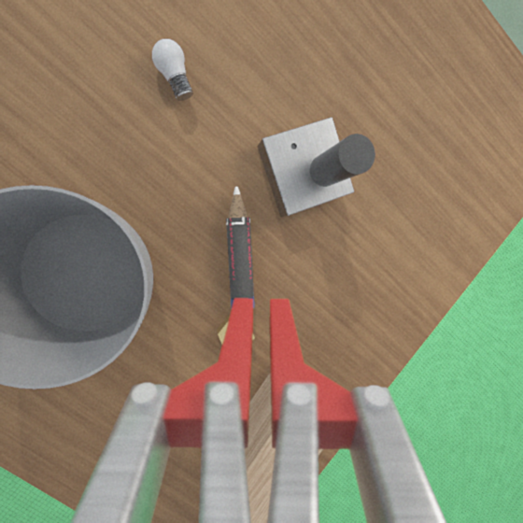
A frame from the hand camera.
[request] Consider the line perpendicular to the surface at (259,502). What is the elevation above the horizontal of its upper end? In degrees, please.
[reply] 90°
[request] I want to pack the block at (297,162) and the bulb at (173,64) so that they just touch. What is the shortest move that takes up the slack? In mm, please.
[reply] 60 mm
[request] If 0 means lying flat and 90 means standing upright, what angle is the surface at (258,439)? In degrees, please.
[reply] 90°
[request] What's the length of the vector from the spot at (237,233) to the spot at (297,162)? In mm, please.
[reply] 72 mm
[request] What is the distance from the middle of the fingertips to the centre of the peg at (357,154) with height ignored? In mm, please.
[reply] 110 mm
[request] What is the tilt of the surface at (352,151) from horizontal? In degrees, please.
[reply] 0°
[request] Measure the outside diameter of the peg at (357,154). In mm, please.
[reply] 25 mm
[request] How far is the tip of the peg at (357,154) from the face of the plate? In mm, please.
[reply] 52 mm
